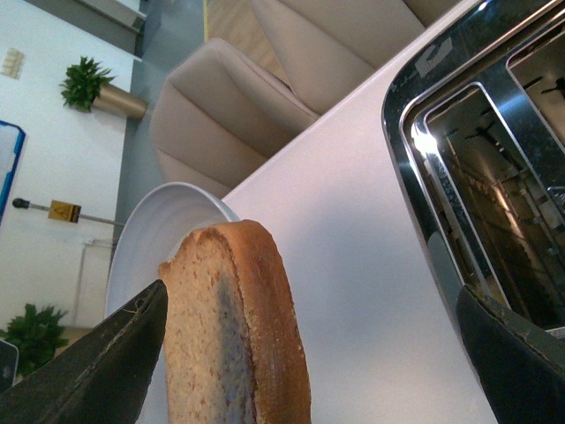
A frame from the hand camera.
What's the depth of the plate at (150, 230) in this frame? Approximately 10 in
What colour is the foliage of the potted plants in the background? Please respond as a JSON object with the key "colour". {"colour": "green"}
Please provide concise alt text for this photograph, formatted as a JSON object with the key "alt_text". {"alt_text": "A piece of bread held between dark gripper fingers above a white table, with a toaster, chairs and potted plants in view."}
How much further from the lens than the point at (207, 277) is the point at (430, 158)? Approximately 3 in
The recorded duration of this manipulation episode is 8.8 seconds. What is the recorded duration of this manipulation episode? The recorded duration is 8.8 seconds.
What's the z-distance of the point at (526, 71) from the camera? Approximately 8 in
Is the point at (122, 282) in excess of 5 in from the lens? Yes or no? Yes
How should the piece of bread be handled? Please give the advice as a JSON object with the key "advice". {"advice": "Grip the bread gently and evenly so that it is neither crushed nor torn, and keep it steady while moving it."}
